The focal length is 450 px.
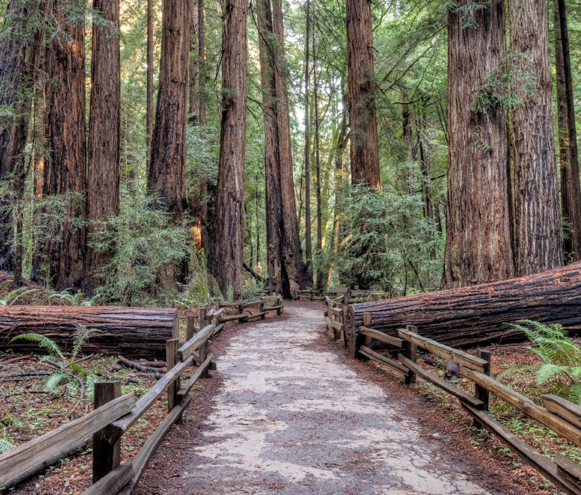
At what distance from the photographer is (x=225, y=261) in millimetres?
15586

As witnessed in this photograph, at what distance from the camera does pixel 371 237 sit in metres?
15.6

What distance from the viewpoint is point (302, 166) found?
30828 mm

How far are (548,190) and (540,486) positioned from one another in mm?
7556

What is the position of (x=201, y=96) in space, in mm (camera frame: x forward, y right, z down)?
(15891, -3126, -5306)

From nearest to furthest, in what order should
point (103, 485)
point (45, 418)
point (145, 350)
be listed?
point (103, 485), point (45, 418), point (145, 350)

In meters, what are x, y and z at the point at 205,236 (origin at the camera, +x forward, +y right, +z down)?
(20.56, -3.87, -0.52)

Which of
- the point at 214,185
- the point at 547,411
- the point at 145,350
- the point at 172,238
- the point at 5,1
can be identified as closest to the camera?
the point at 547,411

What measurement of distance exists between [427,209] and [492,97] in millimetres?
13606

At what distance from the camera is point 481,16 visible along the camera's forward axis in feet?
32.2

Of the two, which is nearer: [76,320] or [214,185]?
[76,320]

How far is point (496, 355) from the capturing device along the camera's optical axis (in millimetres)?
7816

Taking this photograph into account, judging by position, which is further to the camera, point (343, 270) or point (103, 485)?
point (343, 270)

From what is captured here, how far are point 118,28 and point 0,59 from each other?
4562 millimetres

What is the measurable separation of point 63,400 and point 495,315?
7.02 metres

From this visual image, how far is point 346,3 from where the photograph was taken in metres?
17.2

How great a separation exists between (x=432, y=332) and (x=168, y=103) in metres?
10.2

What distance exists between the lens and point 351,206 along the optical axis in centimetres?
1595

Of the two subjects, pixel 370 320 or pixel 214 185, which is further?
pixel 214 185

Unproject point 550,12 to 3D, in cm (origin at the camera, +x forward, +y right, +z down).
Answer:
(1691, 974, -878)

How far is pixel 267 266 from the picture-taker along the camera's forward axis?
23.5 meters

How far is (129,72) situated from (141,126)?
7046 mm

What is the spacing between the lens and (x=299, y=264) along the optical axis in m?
23.1
